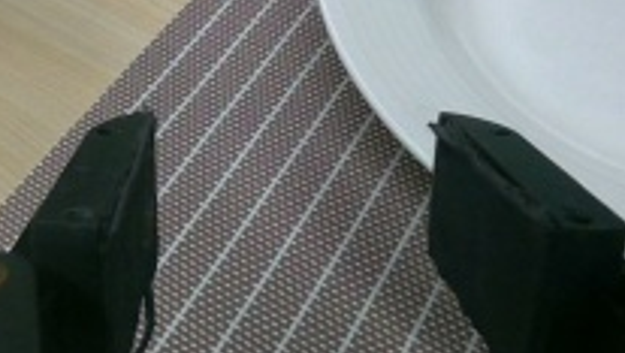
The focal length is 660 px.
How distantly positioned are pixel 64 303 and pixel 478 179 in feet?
0.170

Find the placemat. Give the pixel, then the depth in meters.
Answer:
(279, 267), 0.175 meters

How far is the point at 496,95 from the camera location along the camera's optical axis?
0.190m

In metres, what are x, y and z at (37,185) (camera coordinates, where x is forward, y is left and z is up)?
(0.185, 0.080, -0.003)

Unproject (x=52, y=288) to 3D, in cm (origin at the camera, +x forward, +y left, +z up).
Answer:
(7.1, 2.9, -1.2)

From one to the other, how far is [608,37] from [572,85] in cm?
2.4

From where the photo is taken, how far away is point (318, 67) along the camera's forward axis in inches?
8.19

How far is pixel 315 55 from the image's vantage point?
210 millimetres

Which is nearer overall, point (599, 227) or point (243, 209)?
point (599, 227)

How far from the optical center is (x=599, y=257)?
74mm

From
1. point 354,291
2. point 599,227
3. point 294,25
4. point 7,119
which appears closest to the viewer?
point 599,227

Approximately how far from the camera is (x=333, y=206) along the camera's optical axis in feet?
0.603

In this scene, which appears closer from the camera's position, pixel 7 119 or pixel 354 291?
pixel 354 291

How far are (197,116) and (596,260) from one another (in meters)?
0.143

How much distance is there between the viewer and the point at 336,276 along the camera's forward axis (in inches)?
6.86

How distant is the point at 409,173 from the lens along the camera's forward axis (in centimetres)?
19.0

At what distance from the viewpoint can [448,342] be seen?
0.167 m

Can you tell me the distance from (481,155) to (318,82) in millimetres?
121
